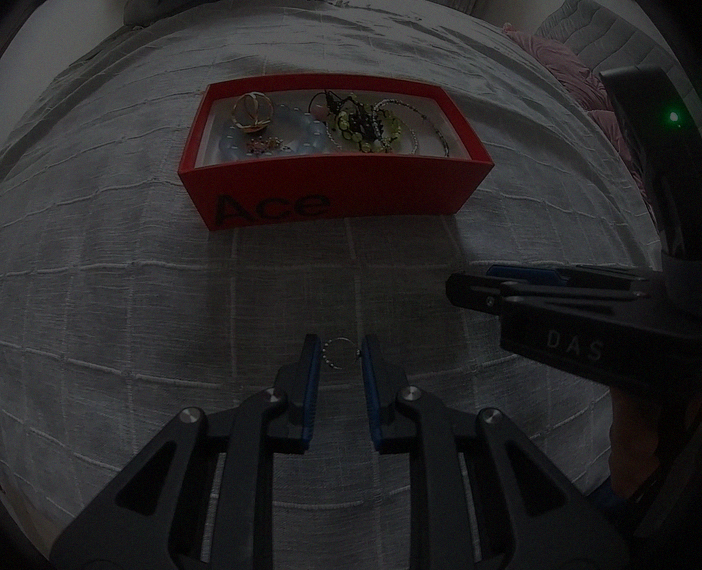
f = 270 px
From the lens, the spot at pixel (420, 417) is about 68 millimeters away.
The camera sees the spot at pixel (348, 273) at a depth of 160 millimeters.
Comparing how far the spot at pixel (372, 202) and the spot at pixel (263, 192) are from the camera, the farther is the spot at pixel (372, 202).
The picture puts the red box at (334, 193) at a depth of 149 millimeters.
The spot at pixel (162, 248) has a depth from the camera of 148 millimeters.
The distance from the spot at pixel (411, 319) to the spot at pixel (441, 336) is 22 millimeters.
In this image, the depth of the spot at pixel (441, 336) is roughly 155 millimeters.
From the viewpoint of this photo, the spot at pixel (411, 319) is 156 millimeters away.
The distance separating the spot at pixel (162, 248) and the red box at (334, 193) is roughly 116 millimeters.
